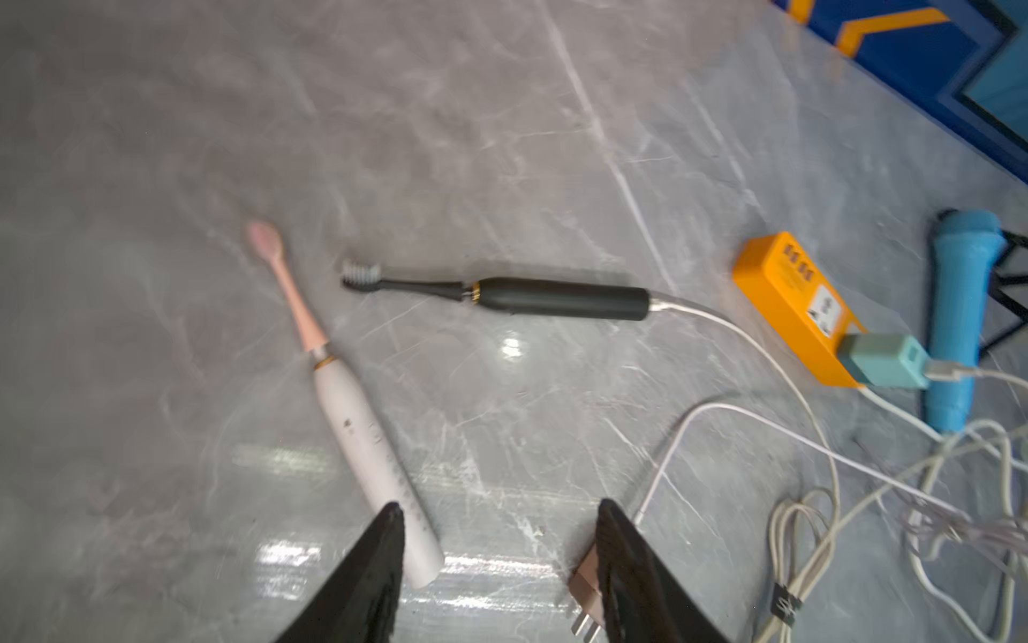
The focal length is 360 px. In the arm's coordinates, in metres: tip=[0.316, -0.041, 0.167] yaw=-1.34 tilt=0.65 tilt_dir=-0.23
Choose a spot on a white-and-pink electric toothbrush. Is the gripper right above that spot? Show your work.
White-and-pink electric toothbrush: pixel (369, 451)
Where the gripper would land: (429, 421)
Offset right in the picture ~ -0.036 m
Offset up in the picture ~ -0.011 m
Picture right, in the arm's axes = (cos(yaw), sin(yaw)) = (cos(-1.34), sin(-1.34)) = (0.229, -0.973)
Picture up, in the arm's axes = (-sin(yaw), cos(yaw)) = (0.973, 0.229)
Move = offset right * picture right + offset up * picture up = -0.036 * (0.229, -0.973) + (-0.011) * (0.973, 0.229) = (-0.019, 0.033) m
Goal = tip + move = (0.316, -0.041) + (-0.019, 0.033) = (0.297, -0.008) m
Length of the move = sqrt((-0.019)**2 + 0.033**2) = 0.038 m
Lined up (within 0.02 m)? 0.038 >= 0.02, so no
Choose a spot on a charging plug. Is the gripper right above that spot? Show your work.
Charging plug: pixel (583, 585)
Where the gripper would land: (429, 421)
Offset right in the picture ~ 0.108 m
Offset up in the picture ~ -0.110 m
Picture right, in the arm's axes = (cos(yaw), sin(yaw)) = (cos(-1.34), sin(-1.34)) = (0.229, -0.973)
Picture up, in the arm's axes = (-sin(yaw), cos(yaw)) = (0.973, 0.229)
Move = offset right * picture right + offset up * picture up = 0.108 * (0.229, -0.973) + (-0.110) * (0.973, 0.229) = (-0.082, -0.130) m
Goal = tip + move = (0.316, -0.041) + (-0.082, -0.130) = (0.234, -0.171) m
Length of the move = sqrt((-0.082)**2 + (-0.130)**2) = 0.154 m
Lined up (within 0.02 m)? 0.154 >= 0.02, so no
